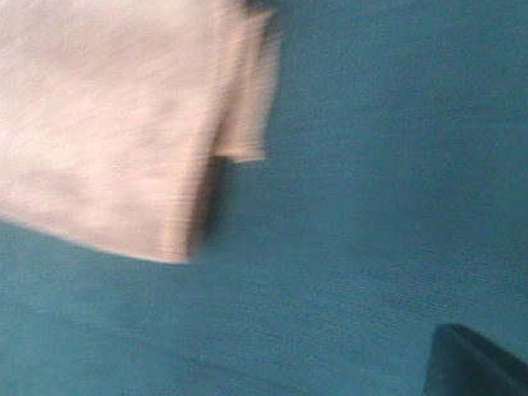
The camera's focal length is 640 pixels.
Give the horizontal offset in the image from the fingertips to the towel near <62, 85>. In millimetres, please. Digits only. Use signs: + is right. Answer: -64
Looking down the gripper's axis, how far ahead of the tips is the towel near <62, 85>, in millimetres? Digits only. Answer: 209
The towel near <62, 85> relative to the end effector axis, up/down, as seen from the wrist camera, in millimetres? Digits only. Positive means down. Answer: -18
